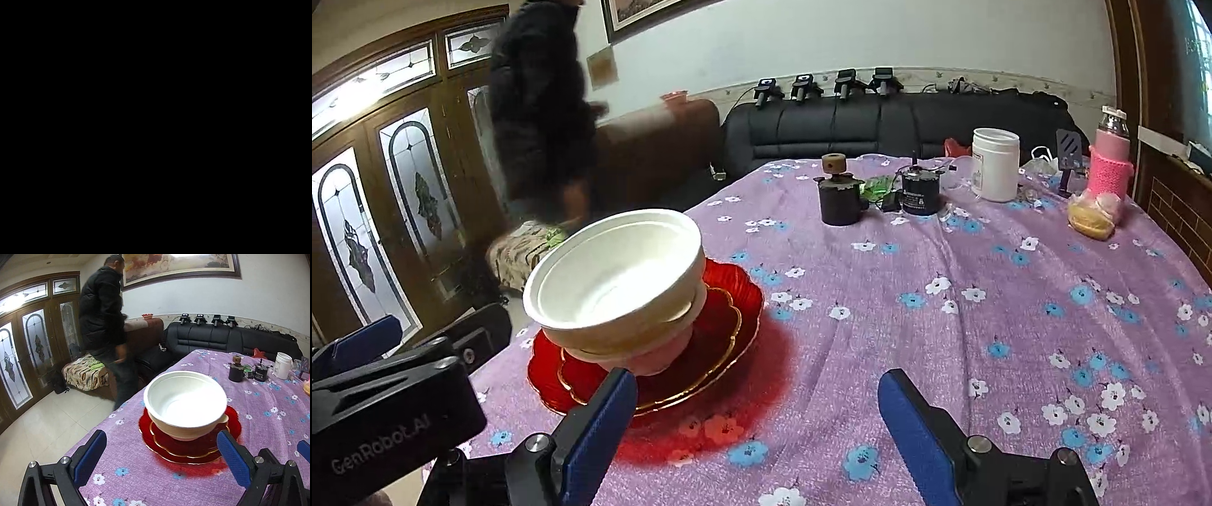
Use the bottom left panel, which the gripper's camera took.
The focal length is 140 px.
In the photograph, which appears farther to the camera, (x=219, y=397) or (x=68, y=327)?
(x=68, y=327)

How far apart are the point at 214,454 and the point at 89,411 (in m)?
1.70

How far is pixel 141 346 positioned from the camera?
157.1cm

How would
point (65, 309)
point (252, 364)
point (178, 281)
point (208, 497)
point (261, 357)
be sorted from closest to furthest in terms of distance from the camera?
point (208, 497)
point (252, 364)
point (261, 357)
point (178, 281)
point (65, 309)

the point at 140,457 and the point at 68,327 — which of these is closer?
the point at 140,457

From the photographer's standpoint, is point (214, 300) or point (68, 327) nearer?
point (214, 300)

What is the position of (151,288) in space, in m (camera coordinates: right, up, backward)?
(-0.075, 1.410, -1.729)

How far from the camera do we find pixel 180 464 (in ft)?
0.66

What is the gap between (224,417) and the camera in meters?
0.20

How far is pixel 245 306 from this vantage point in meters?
1.21

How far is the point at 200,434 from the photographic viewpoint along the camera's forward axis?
193 millimetres

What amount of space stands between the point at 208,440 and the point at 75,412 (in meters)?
1.82

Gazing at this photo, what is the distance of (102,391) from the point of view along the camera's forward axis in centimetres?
178.5

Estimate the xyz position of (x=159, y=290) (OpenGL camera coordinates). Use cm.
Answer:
(5.3, 133.1, -168.7)

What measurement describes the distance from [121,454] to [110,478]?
57mm

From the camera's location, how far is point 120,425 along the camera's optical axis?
292 mm

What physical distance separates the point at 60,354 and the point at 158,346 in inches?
84.43

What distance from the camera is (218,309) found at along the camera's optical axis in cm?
142.1

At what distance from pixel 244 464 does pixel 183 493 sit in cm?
15.4

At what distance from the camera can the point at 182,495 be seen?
145 mm

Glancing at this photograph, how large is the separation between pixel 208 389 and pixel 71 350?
3.14 m

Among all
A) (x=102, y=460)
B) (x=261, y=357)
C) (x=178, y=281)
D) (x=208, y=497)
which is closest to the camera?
(x=208, y=497)

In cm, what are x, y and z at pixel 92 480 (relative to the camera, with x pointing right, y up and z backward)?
(-11.4, -17.1, -16.9)
